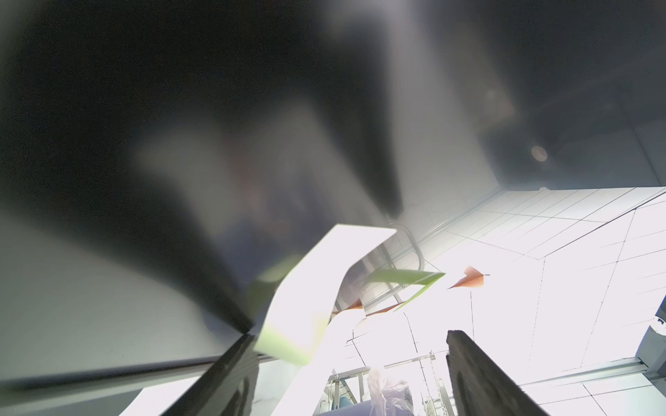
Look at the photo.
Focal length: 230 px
Prompt: Quick one: depth of the point at (367,372)? Answer in centimeters. Leave out the unit.
Response: 58.6

Prompt: Work out how far the point at (514,393) is from the point at (367,372). Answer in centimeters. Leave out the unit.
Response: 61.7

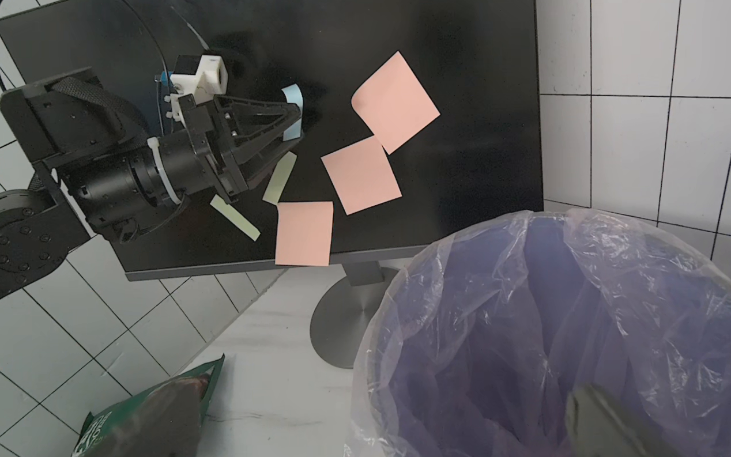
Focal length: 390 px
Prompt: Quick one: depth of the bin near (523,221)? Answer in centimeters. Leave out the unit.
Response: 34.5

Prompt: Work out how far the point at (49,395) is from the bin near (523,221). Answer in centimeters. Leave out the unit.
Response: 75.6

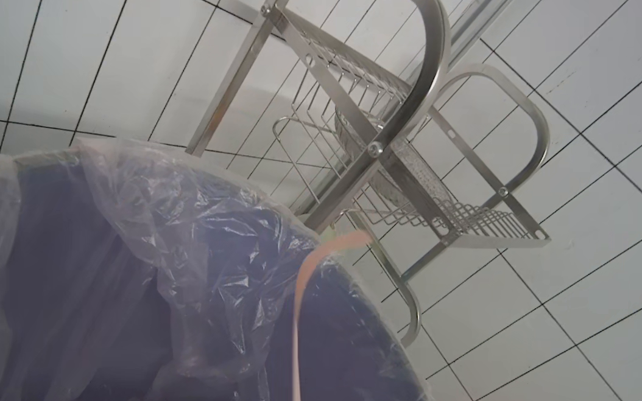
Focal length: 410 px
Prompt: Quick one: depth of the point at (193,271)? Answer in centimeters. Leave out the unit.
Response: 21.0

Prompt: Work out how far the point at (457,270) is from the point at (81,272). Answer in centimeters. Leave out the unit.
Response: 57.3

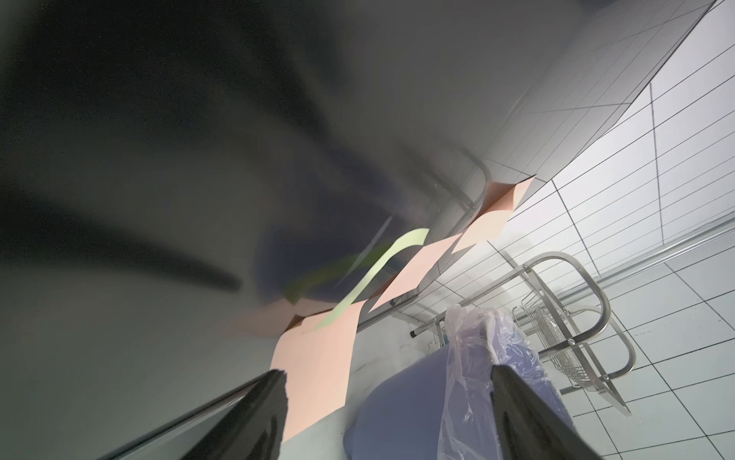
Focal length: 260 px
Prompt: Quick one: depth of the lowest pink note near (317,358)? Answer in centimeters. Leave out the unit.
Response: 16.0

Prompt: Work out how far the point at (459,337) is from the lowest pink note near (317,358). Answer in centimeters. Leave out the unit.
Response: 23.4

